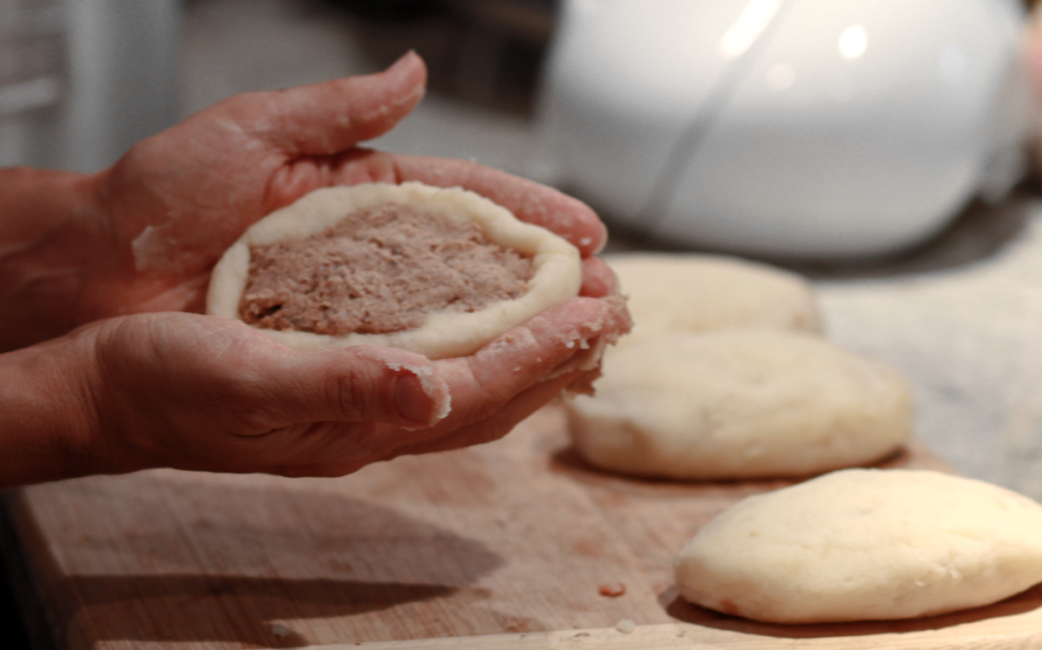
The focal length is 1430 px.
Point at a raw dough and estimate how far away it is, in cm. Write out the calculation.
Position in the image: (438, 323)
Edge pixels: (222, 258), (578, 274)
Size in pixels = sqrt((578 - 222)^2 + (274 - 258)^2) = 356 px
True size ≈ 12.1 cm
Depth = focal length * true size / size in pixels = 1430 * 12.1 / 356 = 48.6 cm
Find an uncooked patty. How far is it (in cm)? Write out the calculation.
Position in the image: (379, 275)
Edge pixels: (246, 289), (530, 258)
Size in pixels = sqrt((530 - 246)^2 + (289 - 258)^2) = 286 px
True size ≈ 9.4 cm
Depth = focal length * true size / size in pixels = 1430 * 9.4 / 286 = 47.0 cm
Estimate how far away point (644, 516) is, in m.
0.53
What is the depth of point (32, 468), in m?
0.44
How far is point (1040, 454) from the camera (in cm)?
61.6
